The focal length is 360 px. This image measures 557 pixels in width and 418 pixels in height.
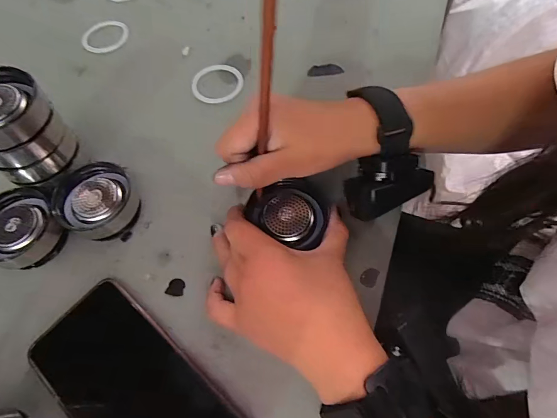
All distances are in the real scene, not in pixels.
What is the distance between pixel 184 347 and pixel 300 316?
10.0cm

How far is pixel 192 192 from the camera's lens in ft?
1.064

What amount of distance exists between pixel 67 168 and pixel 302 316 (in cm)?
24.5

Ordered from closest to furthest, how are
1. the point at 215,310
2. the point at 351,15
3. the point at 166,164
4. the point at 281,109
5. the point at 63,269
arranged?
1. the point at 281,109
2. the point at 215,310
3. the point at 63,269
4. the point at 166,164
5. the point at 351,15

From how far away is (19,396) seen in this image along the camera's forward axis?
250 millimetres

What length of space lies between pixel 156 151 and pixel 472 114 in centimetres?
28.1

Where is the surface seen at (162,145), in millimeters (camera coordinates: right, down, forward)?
(-117, -64, 358)

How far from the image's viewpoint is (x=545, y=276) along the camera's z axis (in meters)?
0.200

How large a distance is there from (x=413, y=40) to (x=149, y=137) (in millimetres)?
317

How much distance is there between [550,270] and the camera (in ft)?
0.648

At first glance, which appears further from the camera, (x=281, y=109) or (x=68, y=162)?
(x=68, y=162)

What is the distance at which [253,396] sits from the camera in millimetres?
247

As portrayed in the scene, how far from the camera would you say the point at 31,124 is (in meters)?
0.274

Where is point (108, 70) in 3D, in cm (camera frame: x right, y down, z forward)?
(-19.9, -16.1, 41.6)

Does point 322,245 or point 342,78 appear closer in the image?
point 322,245

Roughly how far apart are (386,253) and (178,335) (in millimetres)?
174

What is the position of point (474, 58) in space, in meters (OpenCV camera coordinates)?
(0.293, -0.225, 0.533)

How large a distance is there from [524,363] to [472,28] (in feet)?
1.670

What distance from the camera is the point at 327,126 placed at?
24.8cm

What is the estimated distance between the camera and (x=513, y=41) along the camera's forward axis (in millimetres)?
497

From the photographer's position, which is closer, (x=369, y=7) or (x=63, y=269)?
(x=63, y=269)

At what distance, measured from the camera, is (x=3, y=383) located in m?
0.258

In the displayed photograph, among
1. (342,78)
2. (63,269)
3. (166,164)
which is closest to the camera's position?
(63,269)
